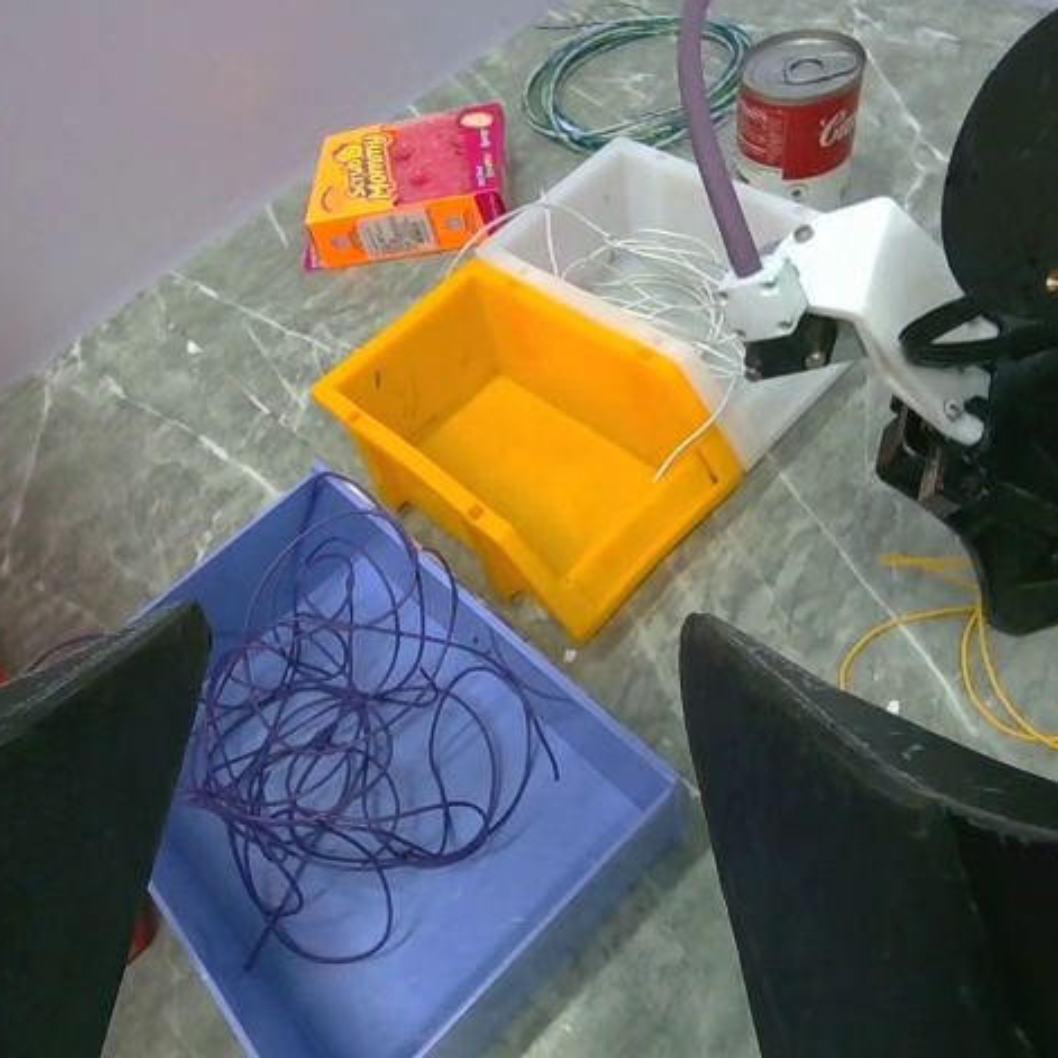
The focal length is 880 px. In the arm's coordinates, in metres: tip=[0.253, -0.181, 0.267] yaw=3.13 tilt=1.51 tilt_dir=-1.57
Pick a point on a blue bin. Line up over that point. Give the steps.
Blue bin: pixel (488, 924)
Where the gripper would land: (573, 900)
Error right in the picture: about -0.042 m
Error up in the picture: about 0.005 m (as if seen from straight overhead; perspective puts the point's pixel below the landing spot)
Picture right, in the arm's axes = (cos(yaw), sin(yaw)) = (cos(3.13), sin(3.13)) = (-1.000, 0.012)
Picture up, in the arm's axes = (-sin(yaw), cos(yaw)) = (-0.012, -1.000)
Move = error right * picture right + error up * picture up = -0.042 * (-1.000, 0.012) + 0.005 * (-0.012, -1.000) = (0.042, -0.006) m
Target = tip + move = (0.253, -0.181) + (0.042, -0.006) = (0.295, -0.187) m
Distance to move = sqrt(0.042^2 + (-0.006)^2) = 0.042 m
Lined up already (within 0.02 m)? 0.042 >= 0.02, so no
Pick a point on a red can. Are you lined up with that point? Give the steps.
Red can: pixel (798, 104)
Where the gripper would land: (573, 900)
Error right in the picture: about 0.147 m
Error up in the picture: about 0.385 m
Picture right, in the arm's axes = (cos(yaw), sin(yaw)) = (cos(3.13), sin(3.13)) = (-1.000, 0.012)
Picture up, in the arm's axes = (-sin(yaw), cos(yaw)) = (-0.012, -1.000)
Move = error right * picture right + error up * picture up = 0.147 * (-1.000, 0.012) + 0.385 * (-0.012, -1.000) = (-0.152, -0.383) m
Target = tip + move = (0.253, -0.181) + (-0.152, -0.383) = (0.101, -0.564) m
Distance to move = sqrt((-0.152)^2 + (-0.383)^2) = 0.412 m
Lined up (within 0.02 m)? 0.412 >= 0.02, so no
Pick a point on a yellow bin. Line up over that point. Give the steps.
Yellow bin: pixel (504, 416)
Where the gripper would land: (573, 900)
Error right in the picture: about -0.032 m
Error up in the picture: about 0.279 m
Picture right, in the arm's axes = (cos(yaw), sin(yaw)) = (cos(3.13), sin(3.13)) = (-1.000, 0.012)
Picture up, in the arm's axes = (-sin(yaw), cos(yaw)) = (-0.012, -1.000)
Move = error right * picture right + error up * picture up = -0.032 * (-1.000, 0.012) + 0.279 * (-0.012, -1.000) = (0.029, -0.279) m
Target = tip + move = (0.253, -0.181) + (0.029, -0.279) = (0.282, -0.460) m
Distance to move = sqrt(0.029^2 + (-0.279)^2) = 0.281 m
Lined up already (within 0.02 m)? 0.281 >= 0.02, so no
